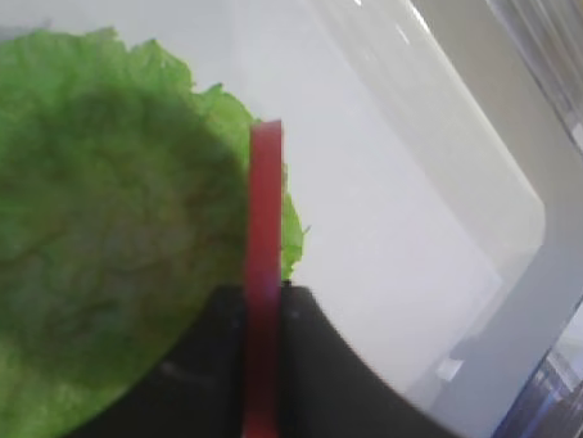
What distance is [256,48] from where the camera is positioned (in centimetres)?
20.3

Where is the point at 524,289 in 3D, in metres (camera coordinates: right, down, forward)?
(0.103, 0.031, 0.284)

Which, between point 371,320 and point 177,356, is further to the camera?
point 371,320

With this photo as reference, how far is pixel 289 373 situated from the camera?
9.1 centimetres

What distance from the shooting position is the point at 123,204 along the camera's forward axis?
6.61 inches

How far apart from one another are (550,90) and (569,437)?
0.424 feet

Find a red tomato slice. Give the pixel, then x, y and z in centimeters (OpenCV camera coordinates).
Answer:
(263, 303), at (-0.5, 1.5, 11.0)

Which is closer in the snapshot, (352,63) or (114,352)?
(114,352)

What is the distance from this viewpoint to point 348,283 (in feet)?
0.78

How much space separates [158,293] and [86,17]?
0.264ft

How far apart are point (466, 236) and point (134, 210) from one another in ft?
0.50

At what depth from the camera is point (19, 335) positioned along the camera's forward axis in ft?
0.52

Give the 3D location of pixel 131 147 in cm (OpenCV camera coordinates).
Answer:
(-4.3, -1.9, 16.7)

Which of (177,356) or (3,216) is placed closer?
(177,356)

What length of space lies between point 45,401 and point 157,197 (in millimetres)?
61

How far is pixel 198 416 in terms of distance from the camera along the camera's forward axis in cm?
7.2

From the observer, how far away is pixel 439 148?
0.827ft

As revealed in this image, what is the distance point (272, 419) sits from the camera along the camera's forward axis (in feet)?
0.36
